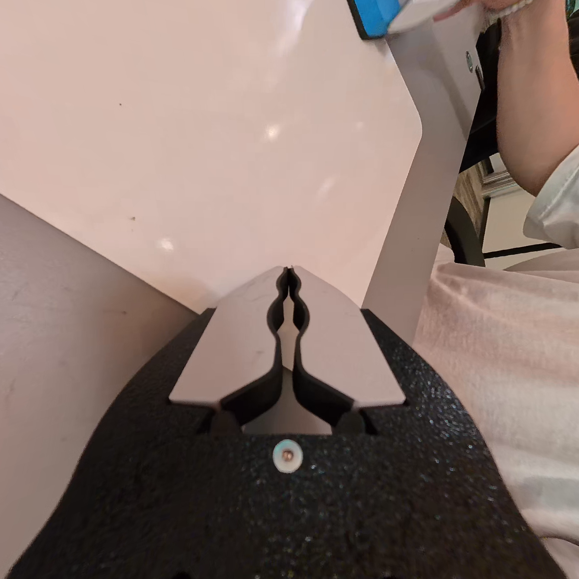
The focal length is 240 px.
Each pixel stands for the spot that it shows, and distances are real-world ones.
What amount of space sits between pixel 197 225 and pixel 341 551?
12.0 centimetres

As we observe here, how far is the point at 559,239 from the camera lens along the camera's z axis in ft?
1.05

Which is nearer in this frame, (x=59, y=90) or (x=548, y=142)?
(x=59, y=90)

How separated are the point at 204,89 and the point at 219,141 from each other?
0.03 m

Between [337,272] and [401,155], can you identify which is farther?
[401,155]

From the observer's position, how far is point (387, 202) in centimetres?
23.0

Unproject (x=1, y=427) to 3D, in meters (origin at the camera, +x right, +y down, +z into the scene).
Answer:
(-0.091, 0.043, 0.077)

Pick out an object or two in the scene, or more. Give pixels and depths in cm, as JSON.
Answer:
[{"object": "blue eraser", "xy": [374, 18], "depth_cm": 20.3}, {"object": "white whiteboard", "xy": [203, 141], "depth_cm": 12.2}, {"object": "table", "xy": [62, 313], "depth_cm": 8.7}]

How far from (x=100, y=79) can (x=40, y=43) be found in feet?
0.06

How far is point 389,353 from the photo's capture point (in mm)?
76

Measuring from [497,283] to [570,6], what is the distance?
10.623 feet

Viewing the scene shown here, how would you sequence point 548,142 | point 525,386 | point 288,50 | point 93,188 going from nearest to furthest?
1. point 93,188
2. point 288,50
3. point 525,386
4. point 548,142

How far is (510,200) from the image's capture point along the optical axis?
3.00 m

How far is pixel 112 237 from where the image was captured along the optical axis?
0.10 metres

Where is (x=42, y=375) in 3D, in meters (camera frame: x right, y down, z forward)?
(-0.084, 0.029, 0.083)

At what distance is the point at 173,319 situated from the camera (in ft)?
0.36

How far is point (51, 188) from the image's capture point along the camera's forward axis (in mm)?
86

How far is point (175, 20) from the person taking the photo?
11.7cm
